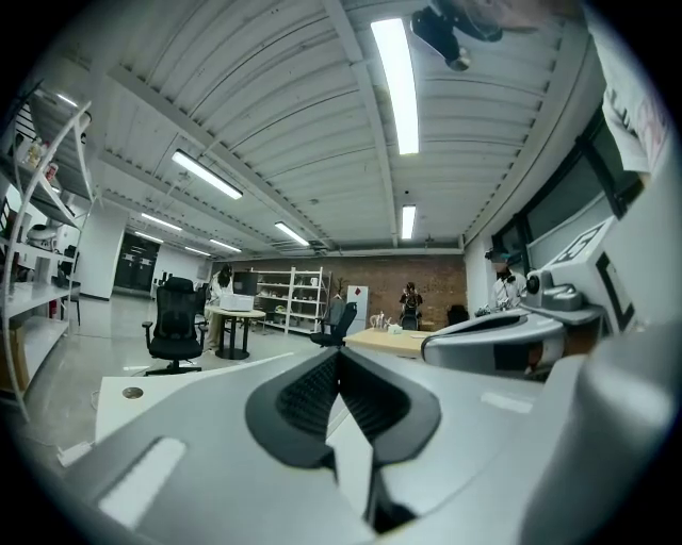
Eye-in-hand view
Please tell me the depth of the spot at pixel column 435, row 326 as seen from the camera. roughly 315 cm
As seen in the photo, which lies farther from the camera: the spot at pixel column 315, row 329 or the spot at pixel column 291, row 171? the spot at pixel column 315, row 329
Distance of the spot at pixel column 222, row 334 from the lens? roughly 194 cm
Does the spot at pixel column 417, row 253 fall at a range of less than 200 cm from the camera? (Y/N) N
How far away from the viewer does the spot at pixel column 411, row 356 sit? roughly 92 cm
